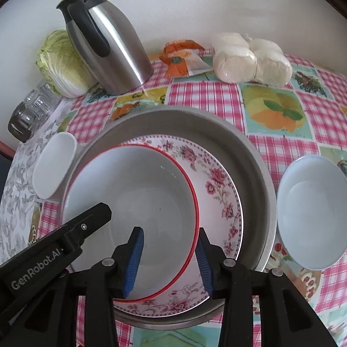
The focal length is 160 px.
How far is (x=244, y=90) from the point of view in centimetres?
24.2

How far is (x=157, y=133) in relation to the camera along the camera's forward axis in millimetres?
197

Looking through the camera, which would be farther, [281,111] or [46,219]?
[46,219]

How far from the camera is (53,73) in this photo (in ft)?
0.836

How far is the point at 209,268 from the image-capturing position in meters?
0.072

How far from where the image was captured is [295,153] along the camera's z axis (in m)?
0.184

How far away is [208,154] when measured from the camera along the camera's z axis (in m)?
0.146

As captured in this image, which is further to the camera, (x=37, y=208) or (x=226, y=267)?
(x=37, y=208)

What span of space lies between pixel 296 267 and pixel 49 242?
23.5 cm

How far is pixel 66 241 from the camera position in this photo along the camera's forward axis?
6.5 centimetres

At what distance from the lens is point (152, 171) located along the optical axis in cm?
13.5

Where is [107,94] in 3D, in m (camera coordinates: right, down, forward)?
(-0.157, -0.195, 0.342)

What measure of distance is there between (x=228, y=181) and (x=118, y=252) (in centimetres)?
10.1

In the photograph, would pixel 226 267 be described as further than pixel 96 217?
No

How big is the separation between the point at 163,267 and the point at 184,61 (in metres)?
0.321

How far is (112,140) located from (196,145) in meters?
0.110

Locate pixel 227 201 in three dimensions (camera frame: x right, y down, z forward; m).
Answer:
(0.047, 0.024, 0.137)
